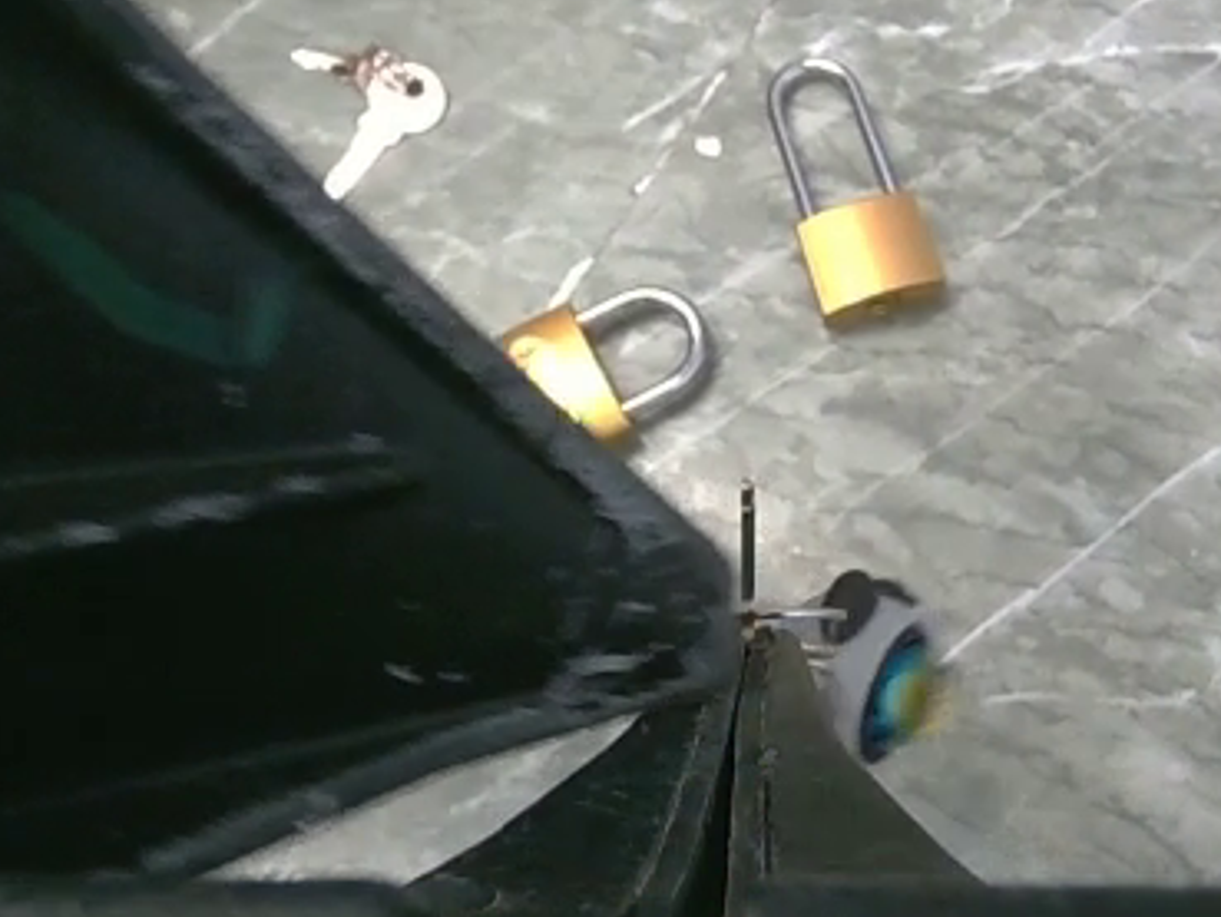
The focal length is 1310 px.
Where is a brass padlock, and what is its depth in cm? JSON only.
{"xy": [875, 256], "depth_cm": 30.5}
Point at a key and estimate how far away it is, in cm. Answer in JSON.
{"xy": [405, 97], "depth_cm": 34.5}
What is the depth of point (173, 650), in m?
0.086
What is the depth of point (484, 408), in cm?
9.7
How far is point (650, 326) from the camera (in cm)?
32.0
